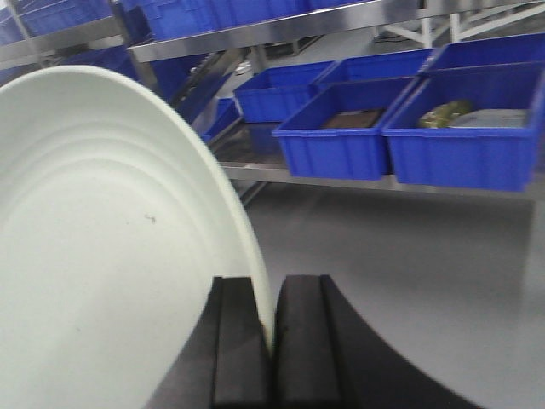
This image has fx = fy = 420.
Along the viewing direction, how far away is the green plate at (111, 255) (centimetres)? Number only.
18.0
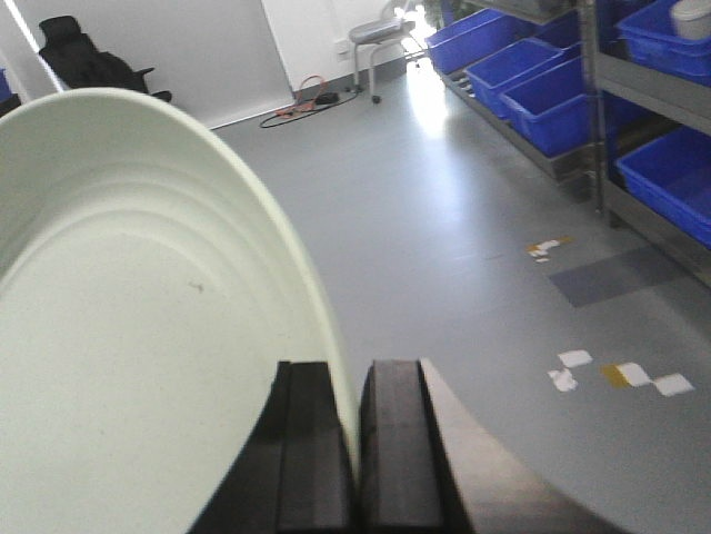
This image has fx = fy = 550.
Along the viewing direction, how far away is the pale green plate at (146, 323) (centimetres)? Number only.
18.0
